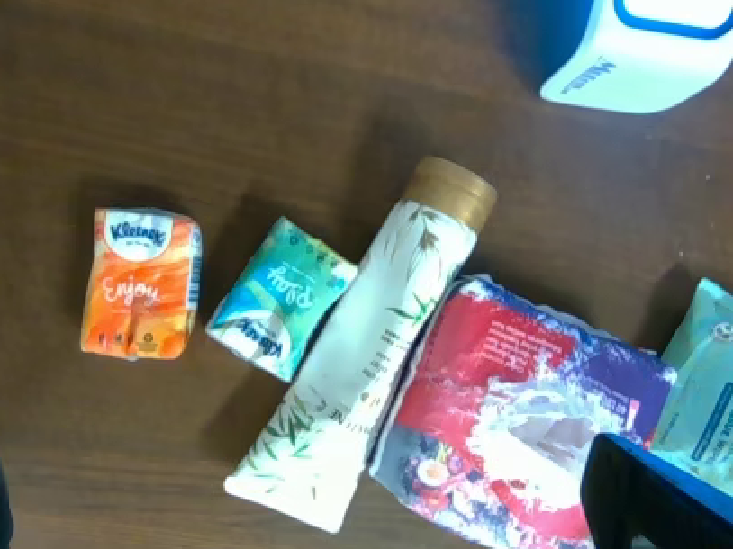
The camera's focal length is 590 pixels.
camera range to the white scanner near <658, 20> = 32.4 centimetres
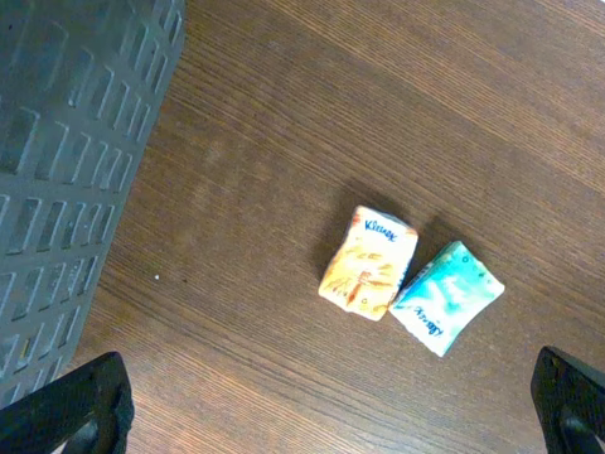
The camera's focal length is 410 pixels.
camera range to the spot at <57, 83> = 17.8 centimetres
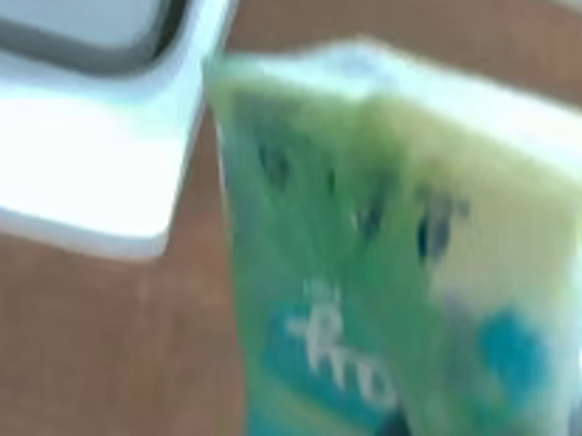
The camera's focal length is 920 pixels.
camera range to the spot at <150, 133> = 21.4 centimetres
